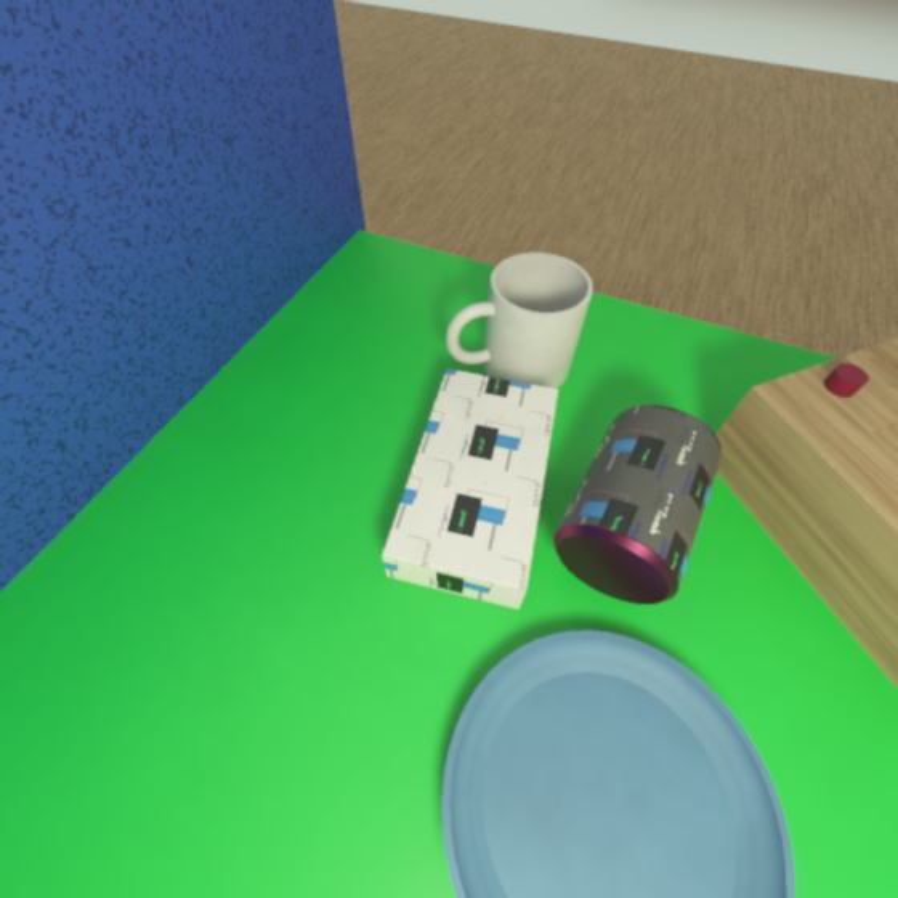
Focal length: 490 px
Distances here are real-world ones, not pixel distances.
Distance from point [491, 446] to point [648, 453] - 10 centimeters
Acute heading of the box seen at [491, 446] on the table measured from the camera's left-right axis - 76°
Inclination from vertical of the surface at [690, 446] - 72°
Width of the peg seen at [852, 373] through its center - 2 centimeters
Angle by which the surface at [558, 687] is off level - 0°
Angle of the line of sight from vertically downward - 35°
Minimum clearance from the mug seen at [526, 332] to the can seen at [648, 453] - 7 centimeters
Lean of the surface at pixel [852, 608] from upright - 0°
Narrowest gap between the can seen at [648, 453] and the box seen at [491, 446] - 1 centimeter
